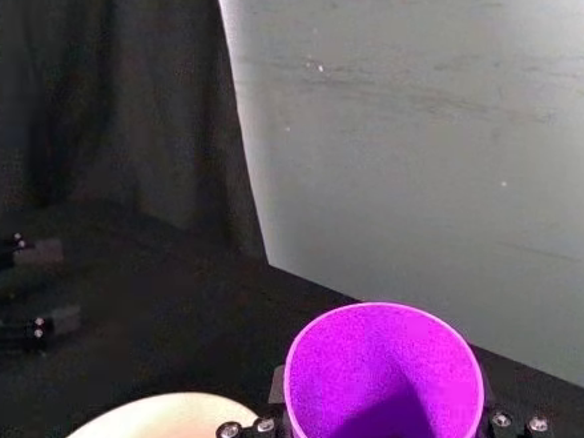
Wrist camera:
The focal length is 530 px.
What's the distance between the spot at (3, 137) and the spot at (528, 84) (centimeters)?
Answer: ~75.5 centimeters
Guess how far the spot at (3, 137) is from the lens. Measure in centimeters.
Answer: That's 81.9 centimeters.
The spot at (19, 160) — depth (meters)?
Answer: Approximately 0.845 meters.
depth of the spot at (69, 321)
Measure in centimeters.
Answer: It's about 39.9 centimeters away.
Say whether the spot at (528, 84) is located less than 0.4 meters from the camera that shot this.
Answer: No
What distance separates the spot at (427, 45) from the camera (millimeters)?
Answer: 706 millimeters, roughly.
